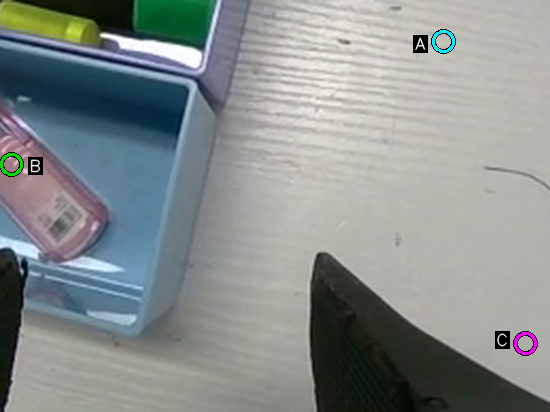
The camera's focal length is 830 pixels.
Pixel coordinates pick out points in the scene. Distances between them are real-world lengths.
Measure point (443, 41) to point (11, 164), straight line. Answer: 0.160 metres.
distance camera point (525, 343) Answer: 0.300 metres.
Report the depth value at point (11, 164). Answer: 0.289 metres.
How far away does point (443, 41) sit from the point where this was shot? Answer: 0.303 metres.
